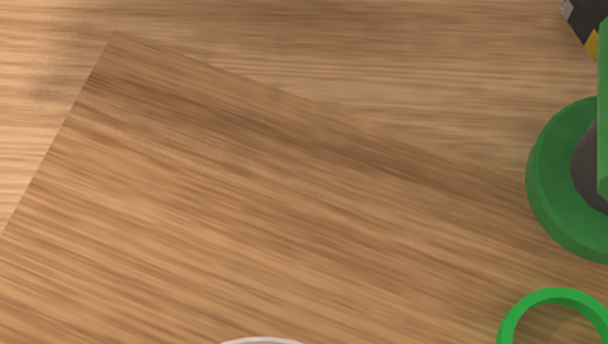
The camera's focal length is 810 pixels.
(1) How far into the scene is the point at (422, 8), counting from the camera (mm)? Roughly is fine.
Solution: about 739 millimetres
(2) How far into the scene is the point at (312, 264), counting from the camera (mm)? Roughly is fine.
Solution: about 659 millimetres
(3) Would the point at (405, 299) be more than 810 millimetres from the camera in this shot?
Solution: no
(4) How far is the point at (565, 109) located from the point at (453, 242) (mm)? Roughly is fine.
Solution: about 143 millimetres
